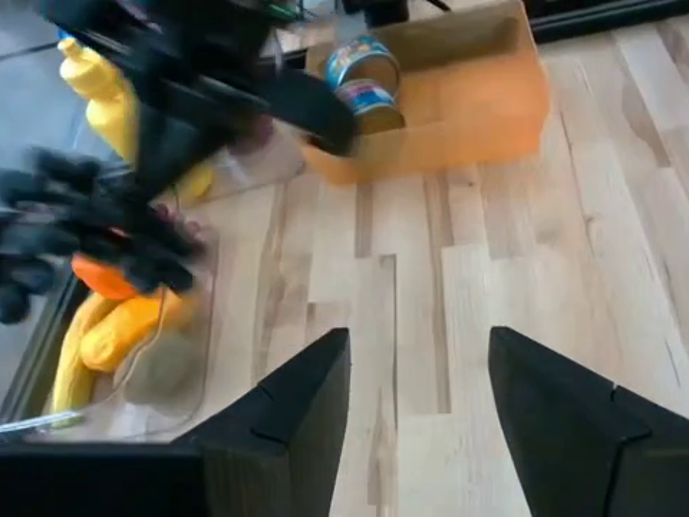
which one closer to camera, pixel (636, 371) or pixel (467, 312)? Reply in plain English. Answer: Checking pixel (636, 371) against pixel (467, 312), the one with less depth is pixel (636, 371).
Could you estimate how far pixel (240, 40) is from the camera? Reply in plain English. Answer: Pixel (240, 40) has a depth from the camera of 0.248 metres.
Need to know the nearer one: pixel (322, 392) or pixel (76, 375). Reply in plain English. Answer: Between pixel (322, 392) and pixel (76, 375), the one more in the foreground is pixel (322, 392).
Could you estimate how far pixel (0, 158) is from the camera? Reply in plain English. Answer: Along the camera's viewing axis, pixel (0, 158) is 2.597 metres out.
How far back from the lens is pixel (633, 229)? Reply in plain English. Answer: The camera's distance to pixel (633, 229) comes out to 0.388 metres.
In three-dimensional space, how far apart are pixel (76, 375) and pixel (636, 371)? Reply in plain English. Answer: The 3D distance between pixel (76, 375) and pixel (636, 371) comes to 0.476 metres.
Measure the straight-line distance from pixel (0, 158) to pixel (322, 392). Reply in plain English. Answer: As the crow flies, pixel (0, 158) to pixel (322, 392) is 3.157 metres.
